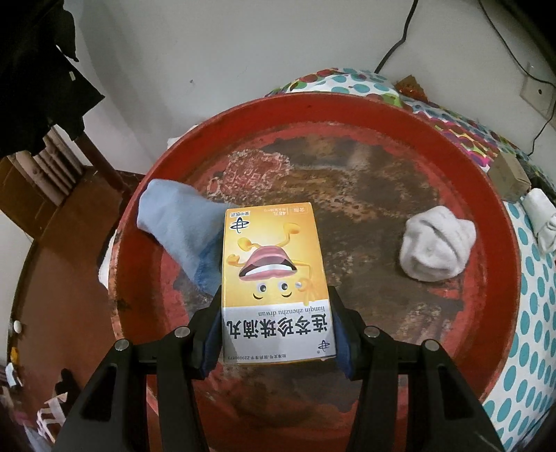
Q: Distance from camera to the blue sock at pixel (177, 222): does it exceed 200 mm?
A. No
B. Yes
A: A.
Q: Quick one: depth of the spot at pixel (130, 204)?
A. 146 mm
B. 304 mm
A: A.
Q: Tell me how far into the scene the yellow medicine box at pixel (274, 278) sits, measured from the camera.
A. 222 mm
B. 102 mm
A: B.
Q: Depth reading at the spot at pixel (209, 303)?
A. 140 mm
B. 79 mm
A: A.
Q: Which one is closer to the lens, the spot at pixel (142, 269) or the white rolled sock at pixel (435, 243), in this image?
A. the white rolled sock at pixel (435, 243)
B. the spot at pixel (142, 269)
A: A.
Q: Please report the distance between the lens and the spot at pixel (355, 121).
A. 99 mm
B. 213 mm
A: B.
